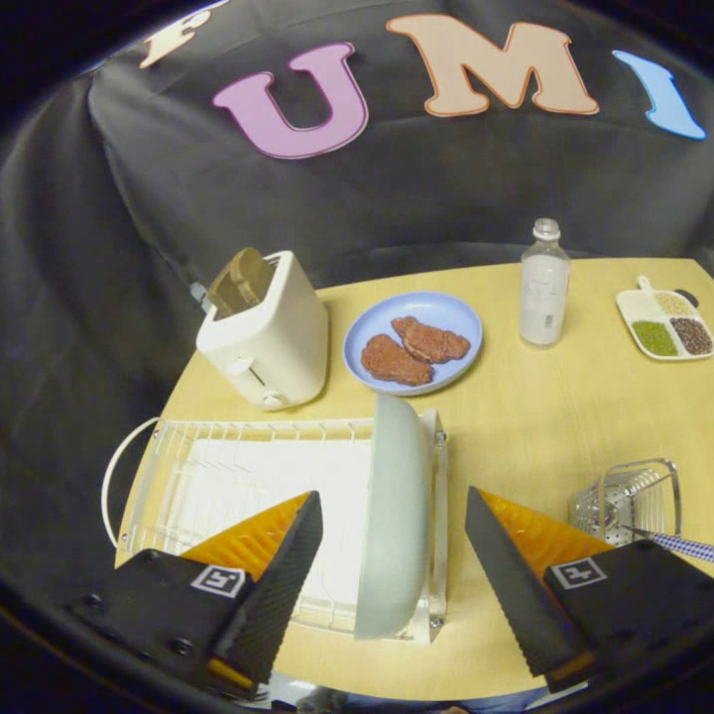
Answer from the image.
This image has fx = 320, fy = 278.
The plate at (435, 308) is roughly 21 centimeters across.
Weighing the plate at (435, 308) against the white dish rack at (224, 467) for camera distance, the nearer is the white dish rack.
